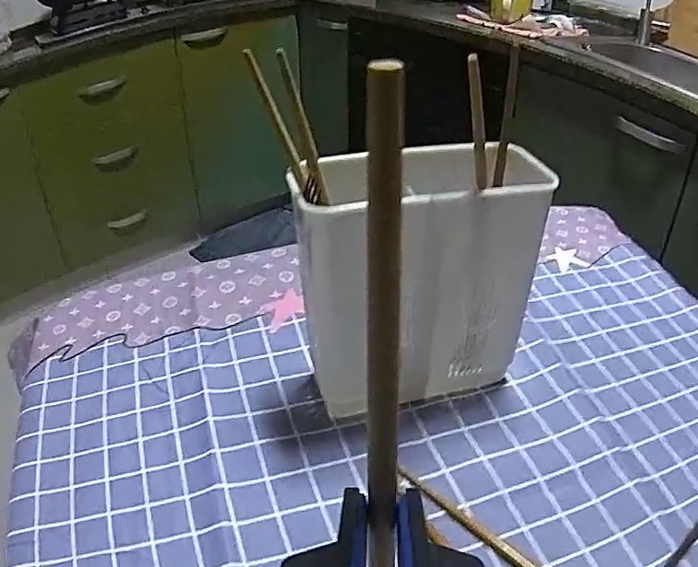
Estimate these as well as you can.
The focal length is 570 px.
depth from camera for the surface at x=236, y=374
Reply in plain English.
The range from the camera to the surface at x=236, y=374 is 0.404 metres.
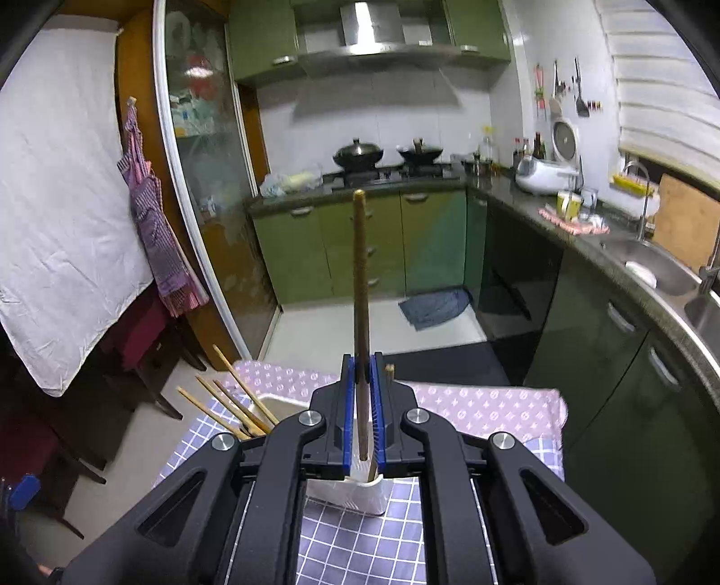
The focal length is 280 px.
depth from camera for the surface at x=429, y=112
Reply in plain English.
The range from the camera to the surface at x=429, y=112 is 1.619 metres.
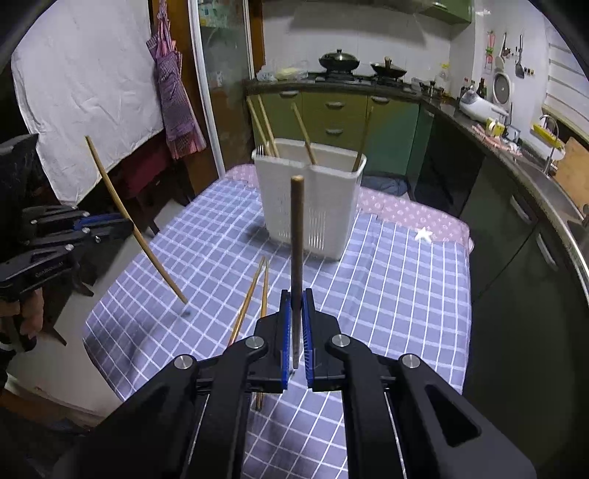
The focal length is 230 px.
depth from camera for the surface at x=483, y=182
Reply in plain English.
The range from the camera to the surface at x=483, y=182 is 0.653 metres.
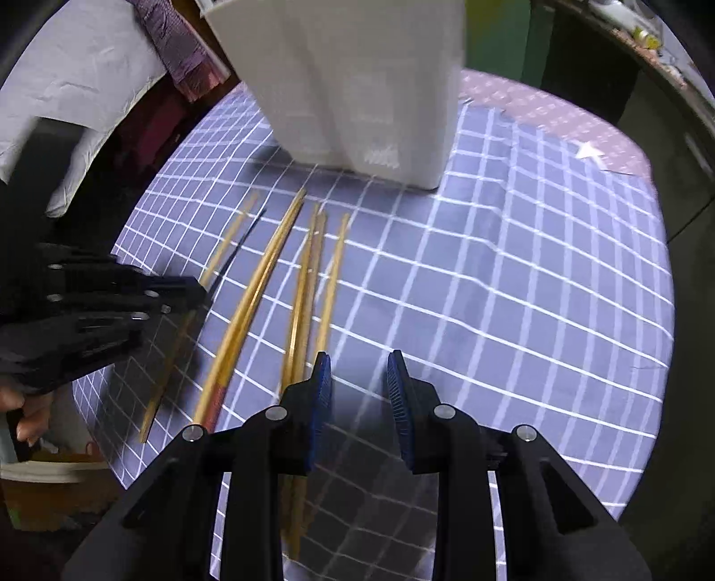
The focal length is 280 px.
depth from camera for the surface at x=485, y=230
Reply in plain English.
The range from the camera to the surface at x=485, y=230 is 0.164 metres.
